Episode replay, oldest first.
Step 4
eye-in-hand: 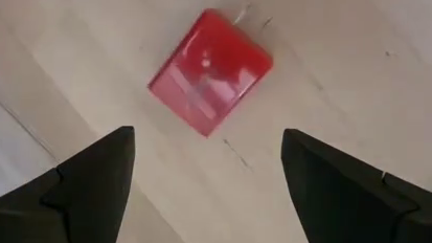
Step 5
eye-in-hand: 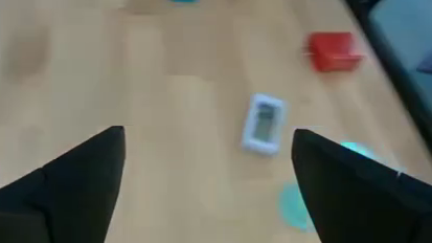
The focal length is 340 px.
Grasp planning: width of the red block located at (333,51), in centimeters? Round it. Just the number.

6

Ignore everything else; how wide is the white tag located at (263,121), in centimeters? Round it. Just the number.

4

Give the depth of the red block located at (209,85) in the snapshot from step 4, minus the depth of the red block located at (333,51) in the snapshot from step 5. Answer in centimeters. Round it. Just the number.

-23

